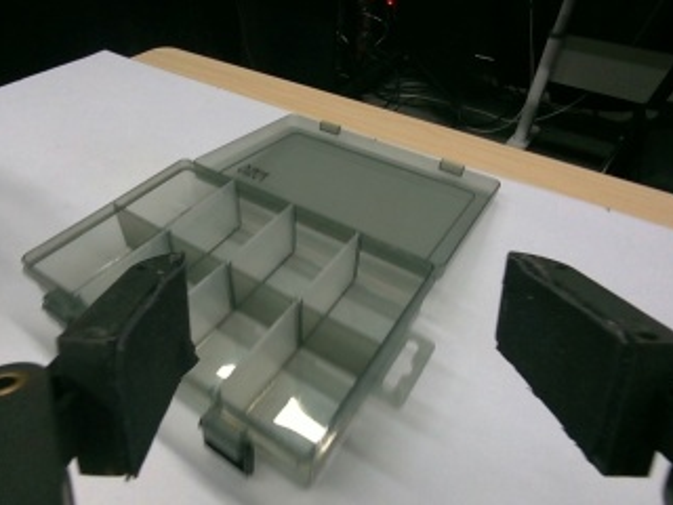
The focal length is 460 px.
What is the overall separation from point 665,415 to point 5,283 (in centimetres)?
34.2

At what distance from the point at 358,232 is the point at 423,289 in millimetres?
54

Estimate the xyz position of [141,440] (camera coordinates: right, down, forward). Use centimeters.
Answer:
(-3.1, 3.0, 7.1)

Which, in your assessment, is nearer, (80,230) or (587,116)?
(80,230)

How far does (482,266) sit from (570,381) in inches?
9.80

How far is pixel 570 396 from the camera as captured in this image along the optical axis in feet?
0.247

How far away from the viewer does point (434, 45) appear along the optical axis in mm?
1995

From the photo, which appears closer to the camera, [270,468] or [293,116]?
[270,468]

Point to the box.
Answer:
(261, 274)

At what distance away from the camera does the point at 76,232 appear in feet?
0.875

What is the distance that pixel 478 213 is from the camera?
0.355 meters

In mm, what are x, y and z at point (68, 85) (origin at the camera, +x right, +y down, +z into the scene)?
(-306, -191, 500)

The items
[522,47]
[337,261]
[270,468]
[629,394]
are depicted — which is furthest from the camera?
[522,47]

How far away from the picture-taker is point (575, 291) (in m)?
0.078

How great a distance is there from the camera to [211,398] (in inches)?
7.39

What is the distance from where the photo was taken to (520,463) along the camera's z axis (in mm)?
221

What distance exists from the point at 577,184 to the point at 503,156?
0.233 ft

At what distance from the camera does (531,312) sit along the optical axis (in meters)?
0.086
